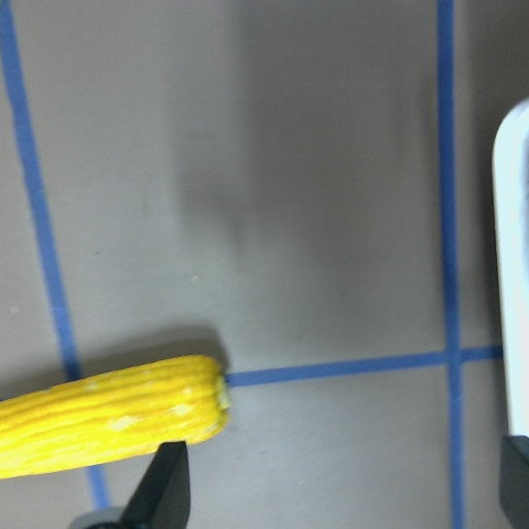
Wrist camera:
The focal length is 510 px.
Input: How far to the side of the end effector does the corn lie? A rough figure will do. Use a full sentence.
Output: Seen from the wrist camera, the corn is offset from the fingertips by 4 inches to the left.
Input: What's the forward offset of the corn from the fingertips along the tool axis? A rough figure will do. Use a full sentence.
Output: Looking down the gripper's axis, the fingertips are behind the corn by 4 inches.
